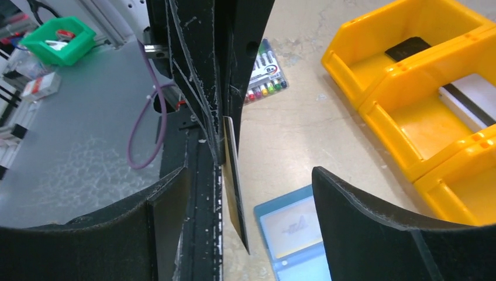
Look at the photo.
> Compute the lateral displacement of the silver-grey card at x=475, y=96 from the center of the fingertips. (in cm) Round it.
right by 29
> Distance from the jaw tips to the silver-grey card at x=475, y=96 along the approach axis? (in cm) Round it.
17
